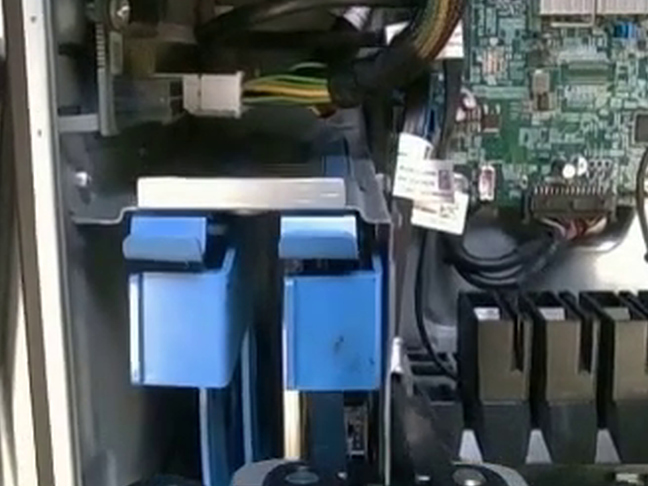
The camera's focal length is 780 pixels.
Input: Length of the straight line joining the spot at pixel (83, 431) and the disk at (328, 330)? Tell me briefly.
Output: Around 59 millimetres.
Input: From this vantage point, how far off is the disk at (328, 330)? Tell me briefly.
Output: It's about 173 millimetres away.
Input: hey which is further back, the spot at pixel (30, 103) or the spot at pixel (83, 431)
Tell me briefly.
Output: Farther: the spot at pixel (83, 431)
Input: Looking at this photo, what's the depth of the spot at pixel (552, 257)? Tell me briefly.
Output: Estimated at 299 millimetres.
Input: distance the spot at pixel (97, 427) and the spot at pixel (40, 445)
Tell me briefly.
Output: My estimate is 24 millimetres.
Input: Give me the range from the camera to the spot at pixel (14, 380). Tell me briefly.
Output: It's 347 millimetres away.
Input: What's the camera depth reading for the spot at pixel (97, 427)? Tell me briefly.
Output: That's 189 millimetres.
